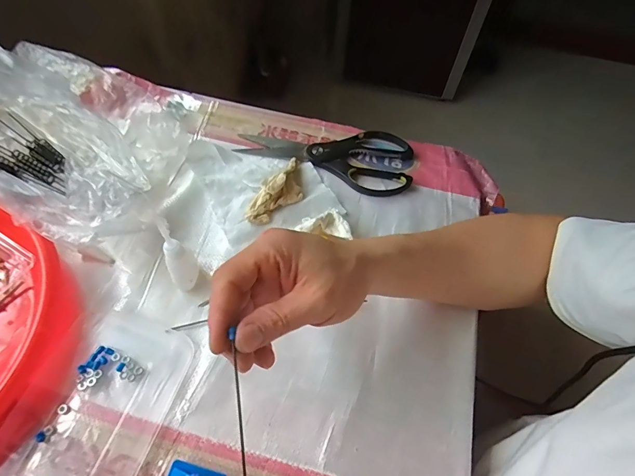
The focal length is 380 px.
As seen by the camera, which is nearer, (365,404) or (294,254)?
(294,254)

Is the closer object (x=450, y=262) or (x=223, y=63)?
(x=450, y=262)

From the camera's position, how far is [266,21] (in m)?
1.69

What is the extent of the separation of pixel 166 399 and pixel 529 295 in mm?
342

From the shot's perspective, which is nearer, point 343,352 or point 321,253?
point 321,253

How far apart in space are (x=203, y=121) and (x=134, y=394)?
349 millimetres

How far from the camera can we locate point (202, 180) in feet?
1.48

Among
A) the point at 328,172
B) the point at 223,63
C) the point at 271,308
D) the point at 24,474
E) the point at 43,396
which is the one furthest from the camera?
the point at 223,63

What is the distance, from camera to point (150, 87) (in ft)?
1.78

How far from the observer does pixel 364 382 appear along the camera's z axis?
0.34 meters

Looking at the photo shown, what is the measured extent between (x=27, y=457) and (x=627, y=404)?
1.402 ft

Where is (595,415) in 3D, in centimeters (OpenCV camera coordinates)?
(17.8, 11.4, 24.4)

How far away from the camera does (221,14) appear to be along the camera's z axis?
1412 mm

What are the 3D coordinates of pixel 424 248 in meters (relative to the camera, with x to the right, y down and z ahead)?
(0.087, 0.009, 0.311)

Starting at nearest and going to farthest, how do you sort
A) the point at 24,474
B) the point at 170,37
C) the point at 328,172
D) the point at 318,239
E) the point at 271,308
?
the point at 271,308 → the point at 318,239 → the point at 24,474 → the point at 328,172 → the point at 170,37

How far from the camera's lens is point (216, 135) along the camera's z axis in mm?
506

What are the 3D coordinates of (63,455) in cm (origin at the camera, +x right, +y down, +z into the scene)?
(-20.1, 17.3, 30.3)

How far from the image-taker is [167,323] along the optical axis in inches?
14.26

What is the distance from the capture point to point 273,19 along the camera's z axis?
168.2 cm

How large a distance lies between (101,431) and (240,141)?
1.143 ft

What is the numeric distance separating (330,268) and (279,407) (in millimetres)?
155

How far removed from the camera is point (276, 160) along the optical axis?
478 millimetres

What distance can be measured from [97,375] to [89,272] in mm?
109
